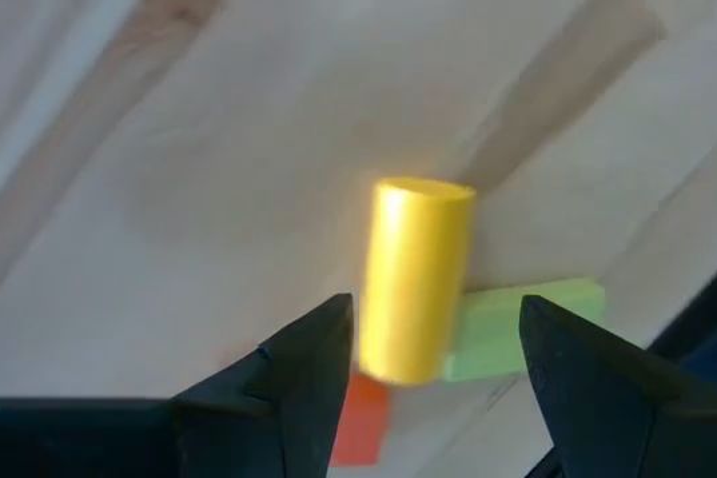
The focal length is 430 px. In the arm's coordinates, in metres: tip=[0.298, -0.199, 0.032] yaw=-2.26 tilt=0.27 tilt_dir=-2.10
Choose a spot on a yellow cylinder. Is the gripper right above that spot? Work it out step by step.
Yellow cylinder: at (414, 281)
Where the gripper would land: (421, 285)
Offset right in the picture ~ -0.003 m
Offset up in the picture ~ 0.002 m
Picture right, in the arm's axes = (cos(yaw), sin(yaw)) = (cos(-2.26), sin(-2.26)) = (-0.636, -0.772)
Picture up, in the arm's axes = (-sin(yaw), cos(yaw)) = (0.772, -0.636)
Move = offset right * picture right + offset up * picture up = -0.003 * (-0.636, -0.772) + 0.002 * (0.772, -0.636) = (0.003, 0.001) m
New position = tip + move = (0.298, -0.199) + (0.003, 0.001) = (0.301, -0.198) m
Distance to move = sqrt(0.003**2 + 0.001**2) = 0.003 m
Lined up (within 0.02 m)? 0.003 < 0.02, so yes
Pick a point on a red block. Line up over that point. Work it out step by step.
Red block: at (362, 418)
Where the gripper would land: (421, 285)
Offset right in the picture ~ -0.017 m
Offset up in the picture ~ -0.057 m
Picture right, in the arm's axes = (cos(yaw), sin(yaw)) = (cos(-2.26), sin(-2.26)) = (-0.636, -0.772)
Picture up, in the arm's axes = (-sin(yaw), cos(yaw)) = (0.772, -0.636)
Move = offset right * picture right + offset up * picture up = -0.017 * (-0.636, -0.772) + (-0.057) * (0.772, -0.636) = (-0.033, 0.049) m
New position = tip + move = (0.298, -0.199) + (-0.033, 0.049) = (0.265, -0.150) m
Distance to move = sqrt((-0.033)**2 + 0.049**2) = 0.059 m
Lined up to begin with (within 0.02 m)? 0.059 >= 0.02, so no
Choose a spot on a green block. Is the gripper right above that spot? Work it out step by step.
Green block: at (492, 337)
Where the gripper would land: (421, 285)
Offset right in the picture ~ 0.032 m
Offset up in the picture ~ -0.031 m
Picture right, in the arm's axes = (cos(yaw), sin(yaw)) = (cos(-2.26), sin(-2.26)) = (-0.636, -0.772)
Picture up, in the arm's axes = (-sin(yaw), cos(yaw)) = (0.772, -0.636)
Move = offset right * picture right + offset up * picture up = 0.032 * (-0.636, -0.772) + (-0.031) * (0.772, -0.636) = (-0.044, -0.005) m
New position = tip + move = (0.298, -0.199) + (-0.044, -0.005) = (0.254, -0.204) m
Distance to move = sqrt((-0.044)**2 + (-0.005)**2) = 0.044 m
Lined up (within 0.02 m)? 0.044 >= 0.02, so no
